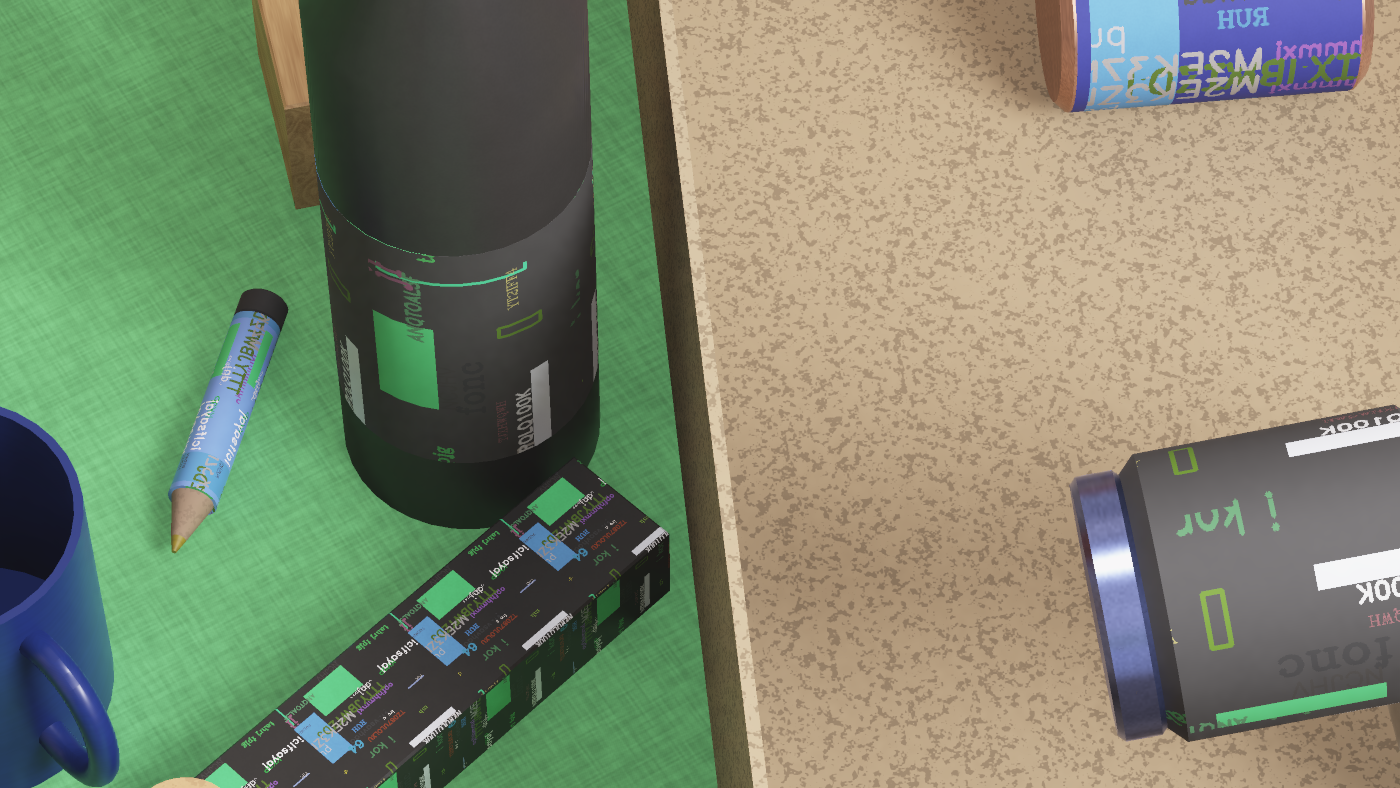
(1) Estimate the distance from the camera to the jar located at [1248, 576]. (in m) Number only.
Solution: 1.4
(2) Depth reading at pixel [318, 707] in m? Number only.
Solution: 1.6
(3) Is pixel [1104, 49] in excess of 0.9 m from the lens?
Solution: yes
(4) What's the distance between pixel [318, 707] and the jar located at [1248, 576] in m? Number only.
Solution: 0.3
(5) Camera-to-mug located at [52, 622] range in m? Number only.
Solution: 1.6
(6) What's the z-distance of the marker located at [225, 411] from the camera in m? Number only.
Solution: 1.7
